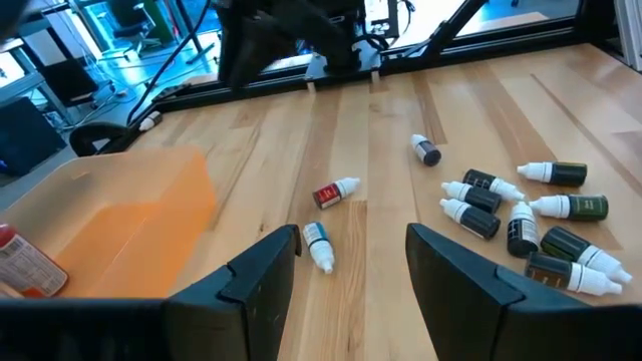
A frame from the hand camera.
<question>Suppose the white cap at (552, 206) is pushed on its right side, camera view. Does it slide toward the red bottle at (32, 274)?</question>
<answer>Yes.</answer>
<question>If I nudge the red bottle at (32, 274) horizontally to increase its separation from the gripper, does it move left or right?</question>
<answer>Left.</answer>
